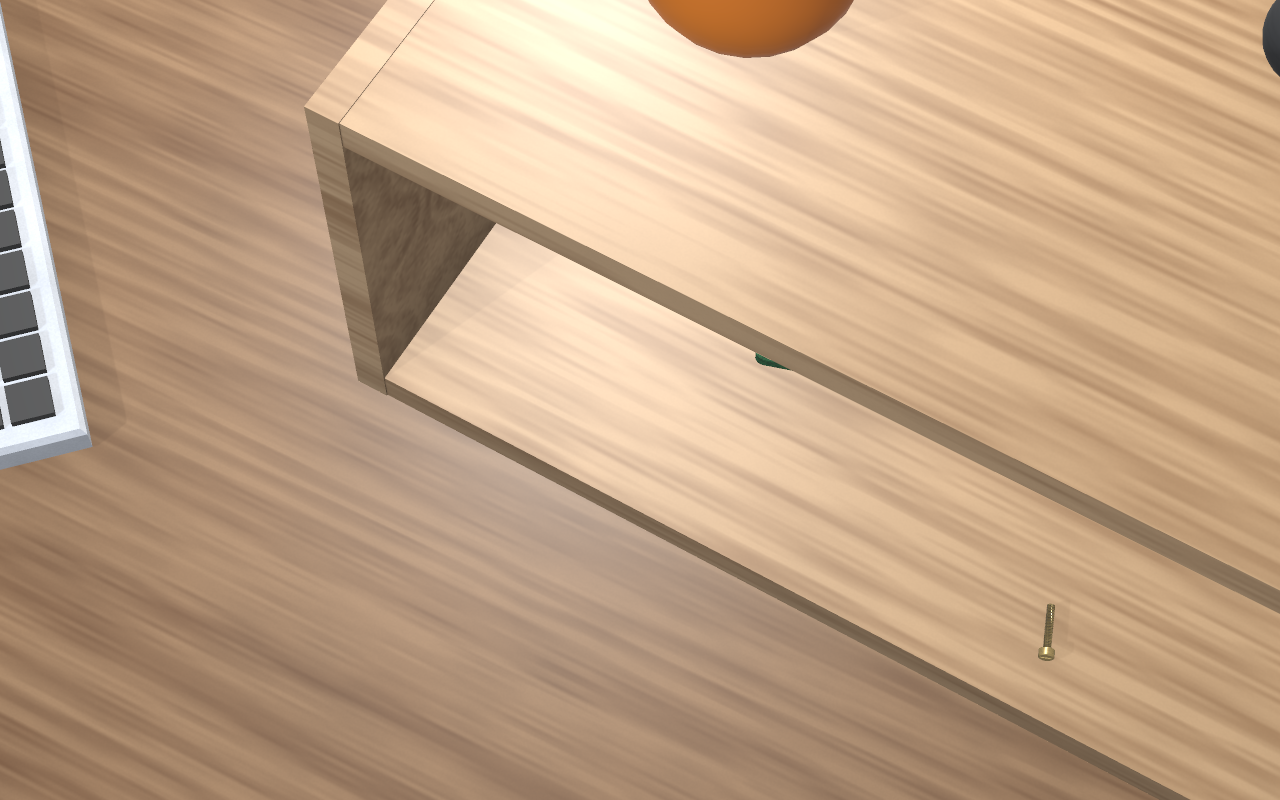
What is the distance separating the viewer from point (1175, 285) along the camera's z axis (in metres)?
0.729

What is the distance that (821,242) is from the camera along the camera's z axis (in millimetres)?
735

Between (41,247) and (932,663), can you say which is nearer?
(932,663)

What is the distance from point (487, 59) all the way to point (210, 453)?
0.702ft

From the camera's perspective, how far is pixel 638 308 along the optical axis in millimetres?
914

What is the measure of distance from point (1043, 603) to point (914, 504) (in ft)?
0.192

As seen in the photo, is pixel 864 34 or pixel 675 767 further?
pixel 675 767

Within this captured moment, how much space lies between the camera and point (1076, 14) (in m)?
0.777

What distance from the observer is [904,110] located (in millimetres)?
759

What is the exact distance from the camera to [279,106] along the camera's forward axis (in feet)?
3.192

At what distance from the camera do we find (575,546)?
0.881m

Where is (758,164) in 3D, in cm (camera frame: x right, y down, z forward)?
(3.7, -7.3, 74.9)

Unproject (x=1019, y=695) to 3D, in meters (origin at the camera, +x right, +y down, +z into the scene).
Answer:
(0.132, 0.103, 0.841)

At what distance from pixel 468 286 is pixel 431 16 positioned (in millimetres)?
164

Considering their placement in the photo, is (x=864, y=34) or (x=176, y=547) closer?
(x=864, y=34)

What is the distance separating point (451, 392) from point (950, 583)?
0.643ft

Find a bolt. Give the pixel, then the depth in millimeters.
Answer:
[1047,642], 846 millimeters

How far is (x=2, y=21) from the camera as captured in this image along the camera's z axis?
98.1 centimetres
